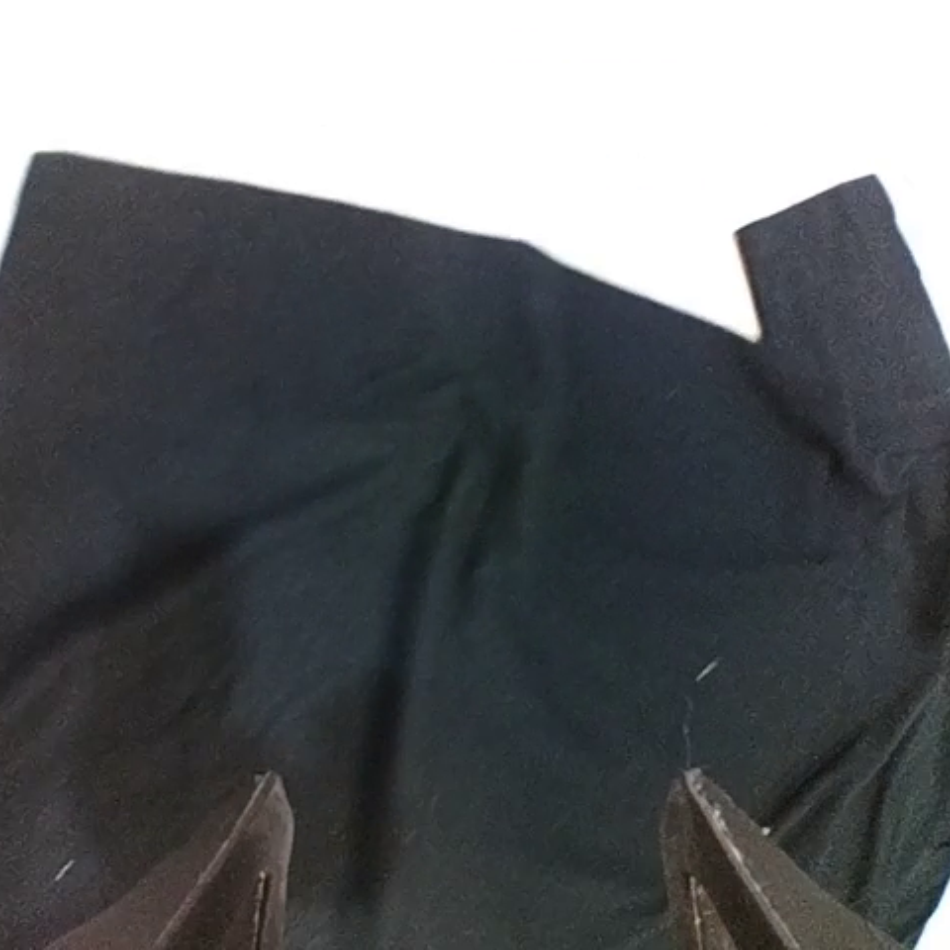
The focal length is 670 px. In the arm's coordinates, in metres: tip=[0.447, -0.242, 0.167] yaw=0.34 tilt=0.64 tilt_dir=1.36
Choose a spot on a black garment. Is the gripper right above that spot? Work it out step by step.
Black garment: at (380, 509)
Going straight down, the gripper lands at: (318, 643)
Error right in the image ≈ 0.024 m
Error up in the image ≈ 0.052 m
Image right, in the arm's axes = (cos(yaw), sin(yaw)) = (cos(0.34), sin(0.34)) = (0.943, 0.333)
Image up, in the arm's axes = (-sin(yaw), cos(yaw)) = (-0.333, 0.943)
Move = error right * image right + error up * image up = 0.024 * (0.943, 0.333) + 0.052 * (-0.333, 0.943) = (0.005, 0.057) m
Target = tip + move = (0.447, -0.242) + (0.005, 0.057) = (0.452, -0.185) m
Length of the move = sqrt(0.005^2 + 0.057^2) = 0.057 m
Lined up (within 0.02 m)? 0.057 >= 0.02, so no
